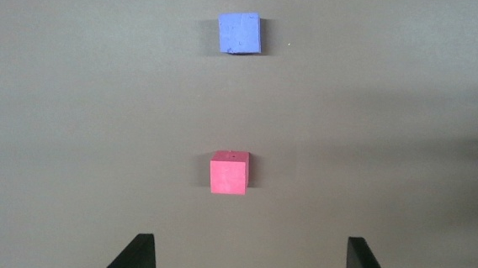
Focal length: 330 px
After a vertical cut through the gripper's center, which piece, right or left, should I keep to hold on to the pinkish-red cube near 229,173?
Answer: Left
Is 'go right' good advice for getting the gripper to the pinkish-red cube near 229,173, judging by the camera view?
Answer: No
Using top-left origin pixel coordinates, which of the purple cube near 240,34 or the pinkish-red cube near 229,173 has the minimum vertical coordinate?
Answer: The purple cube
